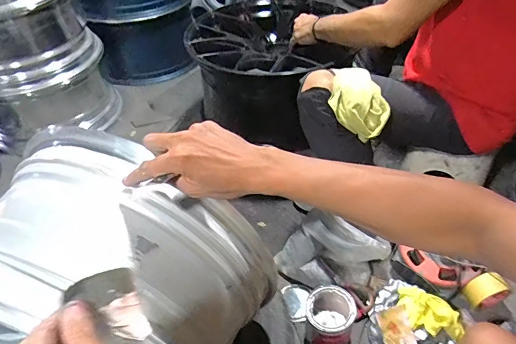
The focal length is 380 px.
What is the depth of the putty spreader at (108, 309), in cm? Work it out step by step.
Endpoints: (110, 270), (136, 341)
Actual size: about 6.4 cm
Size in pixels = sqrt((136 - 110)^2 + (341 - 270)^2) = 76 px
Distance = focal length * actual size / size in pixels = 380 * 6.4 / 76 = 32.0 cm
